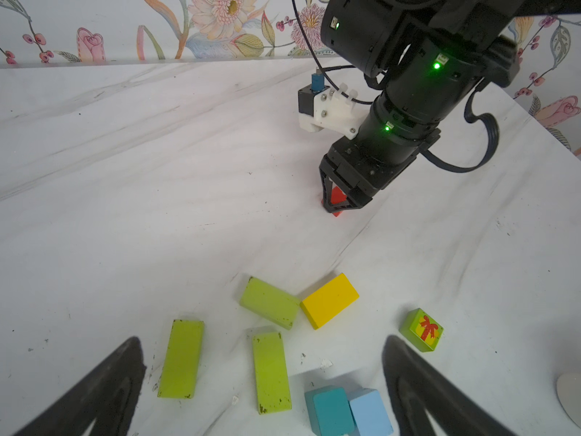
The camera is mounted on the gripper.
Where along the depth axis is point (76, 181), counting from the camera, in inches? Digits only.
12
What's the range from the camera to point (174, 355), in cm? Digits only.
22
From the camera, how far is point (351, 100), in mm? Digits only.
278
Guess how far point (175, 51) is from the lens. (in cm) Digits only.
48
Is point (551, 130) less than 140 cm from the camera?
Yes
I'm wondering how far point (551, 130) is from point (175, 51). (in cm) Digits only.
84
